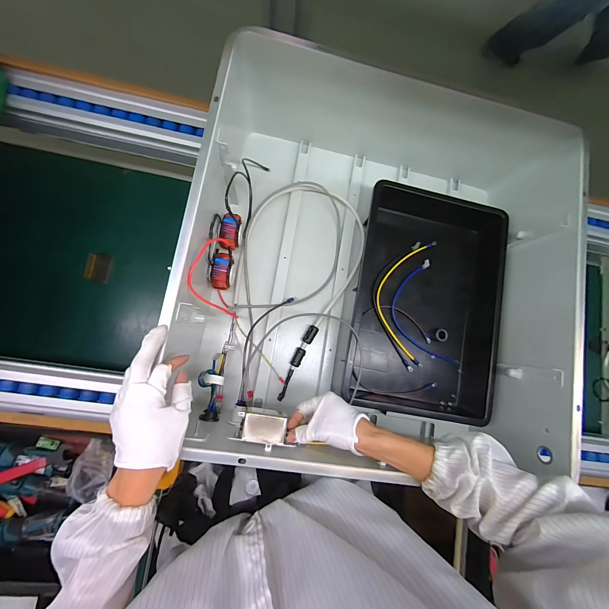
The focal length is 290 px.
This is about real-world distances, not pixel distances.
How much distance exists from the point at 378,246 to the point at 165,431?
514 millimetres

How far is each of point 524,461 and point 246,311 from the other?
56.0cm

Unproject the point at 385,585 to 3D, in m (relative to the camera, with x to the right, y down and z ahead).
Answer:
(0.065, 0.225, 0.235)

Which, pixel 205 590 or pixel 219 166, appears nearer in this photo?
pixel 205 590

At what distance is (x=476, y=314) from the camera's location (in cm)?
62.4

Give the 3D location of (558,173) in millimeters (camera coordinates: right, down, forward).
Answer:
(466, -240, 538)

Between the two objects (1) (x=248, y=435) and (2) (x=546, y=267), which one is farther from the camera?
(2) (x=546, y=267)

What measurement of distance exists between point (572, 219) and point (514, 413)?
352 millimetres

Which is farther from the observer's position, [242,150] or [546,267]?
[242,150]

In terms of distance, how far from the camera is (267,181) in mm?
646

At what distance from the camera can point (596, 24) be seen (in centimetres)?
165.8

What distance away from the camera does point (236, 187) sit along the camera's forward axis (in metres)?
0.619

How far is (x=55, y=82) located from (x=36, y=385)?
68.9 centimetres

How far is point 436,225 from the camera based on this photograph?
25.75 inches

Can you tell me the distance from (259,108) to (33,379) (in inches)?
27.81

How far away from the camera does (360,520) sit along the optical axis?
0.326 meters

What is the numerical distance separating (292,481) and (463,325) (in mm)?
474

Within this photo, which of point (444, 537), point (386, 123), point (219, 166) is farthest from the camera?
point (444, 537)

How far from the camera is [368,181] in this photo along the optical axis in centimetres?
66.9

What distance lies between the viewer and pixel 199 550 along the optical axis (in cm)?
30.1

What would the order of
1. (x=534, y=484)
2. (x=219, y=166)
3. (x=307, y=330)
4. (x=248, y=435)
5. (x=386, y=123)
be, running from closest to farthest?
(x=534, y=484), (x=248, y=435), (x=219, y=166), (x=307, y=330), (x=386, y=123)

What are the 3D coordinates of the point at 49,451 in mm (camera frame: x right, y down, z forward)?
(-538, 311, 620)

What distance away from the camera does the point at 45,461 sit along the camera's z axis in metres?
0.604
